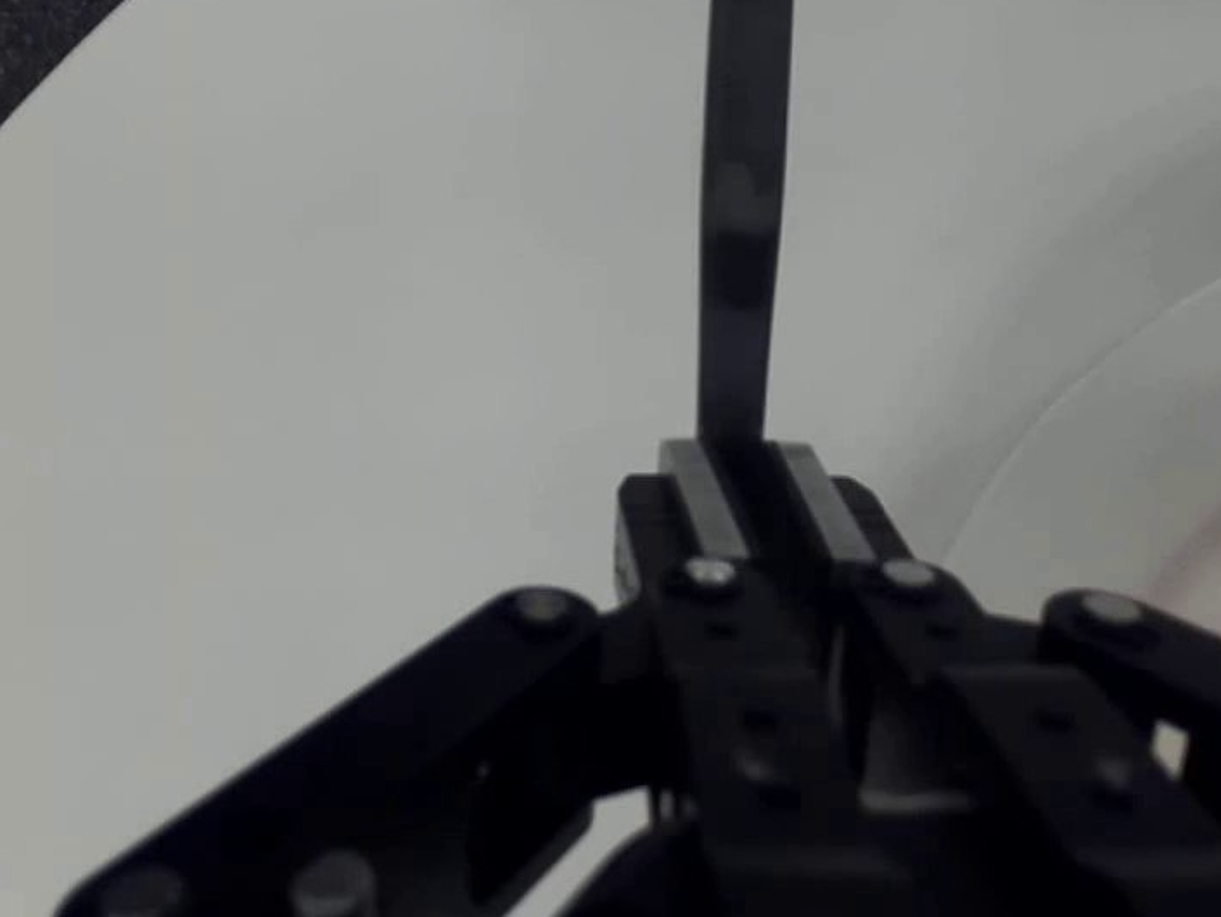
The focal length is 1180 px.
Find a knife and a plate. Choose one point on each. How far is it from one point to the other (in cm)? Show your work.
Knife: at (747, 118), depth ≈ 16.2 cm
Plate: at (1164, 381), depth ≈ 24.0 cm
Difference across the image ≈ 10.7 cm
Depth difference = 24.0 - 16.2 = 7.8 cm
Straight-line distance = √(difference across the image² + depth difference²) = √(10.7² + 7.8²) = 13.2 cm
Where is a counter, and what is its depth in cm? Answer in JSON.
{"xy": [144, 448], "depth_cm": 32.2}
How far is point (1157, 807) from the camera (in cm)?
8.5
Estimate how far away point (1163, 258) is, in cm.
26.1
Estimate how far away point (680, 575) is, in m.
0.124
